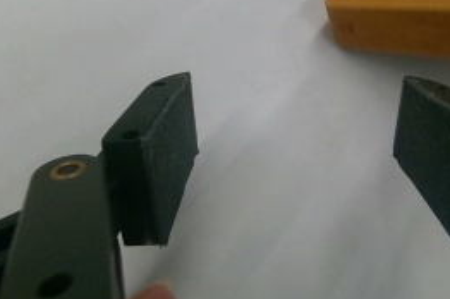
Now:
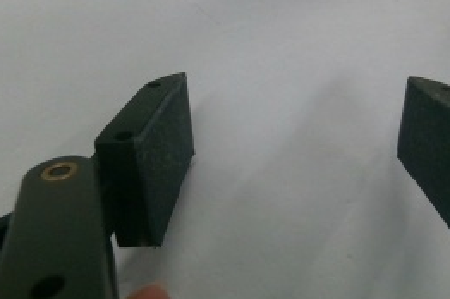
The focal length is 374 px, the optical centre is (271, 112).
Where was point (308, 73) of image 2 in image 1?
[342, 145]
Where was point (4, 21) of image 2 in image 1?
[68, 88]
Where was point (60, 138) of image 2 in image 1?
hidden
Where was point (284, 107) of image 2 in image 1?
[319, 179]
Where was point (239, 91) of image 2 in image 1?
[278, 162]
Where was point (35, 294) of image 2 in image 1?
on the gripper
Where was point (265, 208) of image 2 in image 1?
[301, 279]
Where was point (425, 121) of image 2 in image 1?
on the gripper
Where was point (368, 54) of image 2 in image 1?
hidden
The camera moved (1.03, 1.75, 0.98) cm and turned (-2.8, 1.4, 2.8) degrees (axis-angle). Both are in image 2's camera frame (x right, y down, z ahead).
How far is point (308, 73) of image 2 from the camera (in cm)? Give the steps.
In image 1: (342, 145)
Lens distortion: small
Without the rotation = (342, 145) rotated by (2.8, -1.4, -2.8) degrees = (333, 123)
Shift in y = 123 - 73 = 50 px
Pixels from centre = 123 - 112 = 11 px
Depth = (focal length * move down - pixels from centre * move ahead) / shift = (374 * 1.75 - 11 * 0.98) / 50 = (654.5 - 10.78) / 50 = 643.72 / 50 = 12.9 cm
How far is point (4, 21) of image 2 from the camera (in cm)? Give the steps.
In image 1: (68, 88)
Lens distortion: small
Without the rotation = (68, 88) rotated by (2.8, -1.4, -2.8) degrees = (54, 79)
Shift in y = 79 - 21 = 58 px
Pixels from centre = 79 - 112 = -33 px
Depth = (focal length * move down - pixels from centre * move ahead) / shift = (374 * 1.75 - (-33) * 0.98) / 58 = (654.5 - (-32.34)) / 58 = 686.84 / 58 = 11.8 cm
